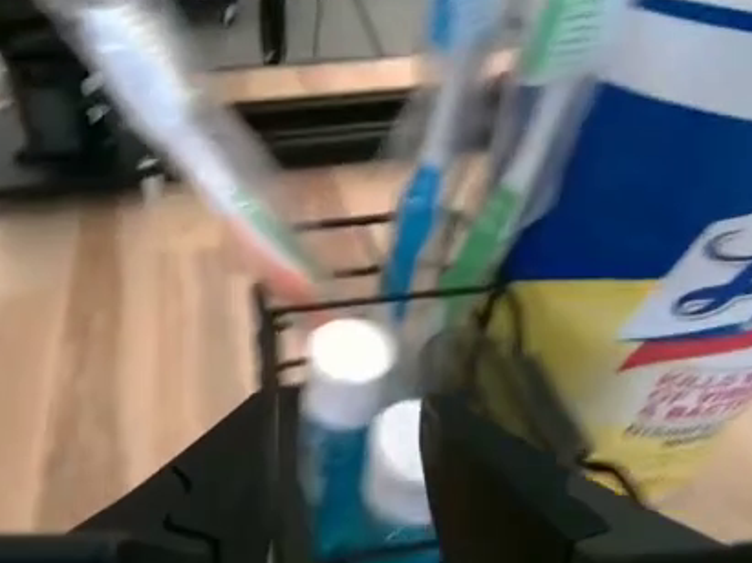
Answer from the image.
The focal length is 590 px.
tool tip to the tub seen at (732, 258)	108 millimeters
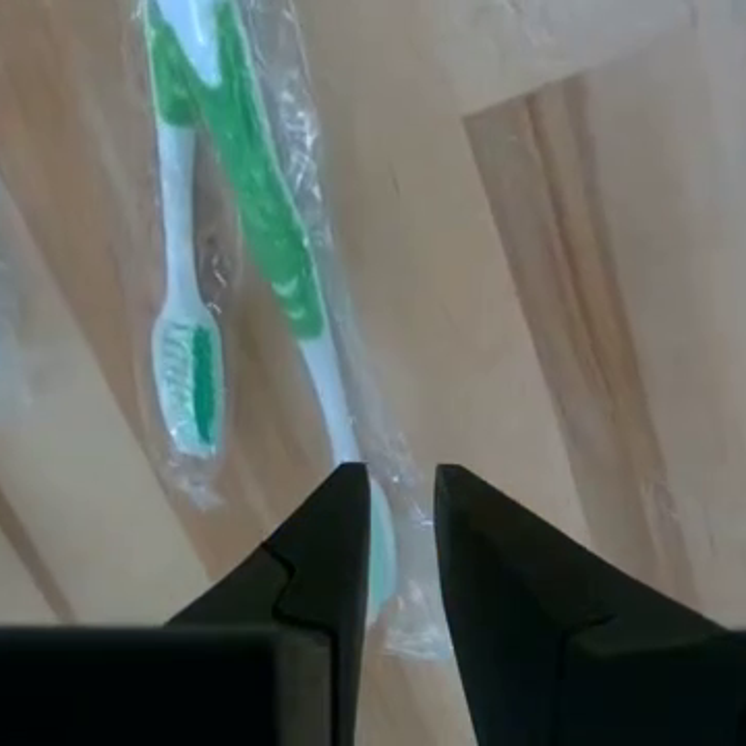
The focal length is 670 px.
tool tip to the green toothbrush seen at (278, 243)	54 millimeters
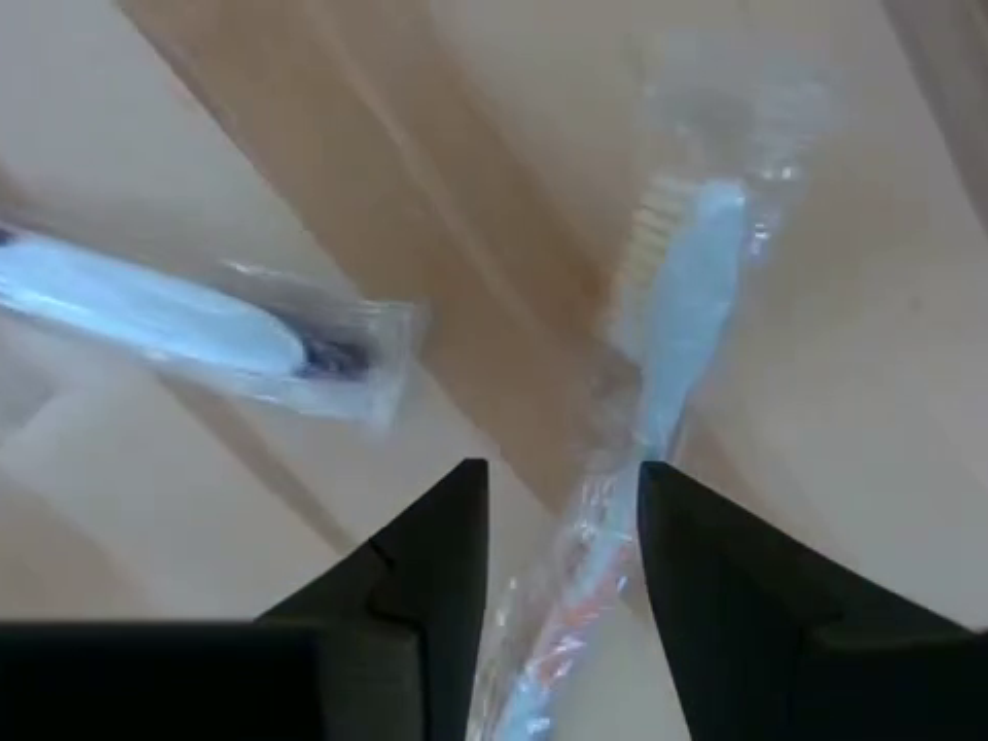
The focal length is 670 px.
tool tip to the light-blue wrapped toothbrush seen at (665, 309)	35 millimeters
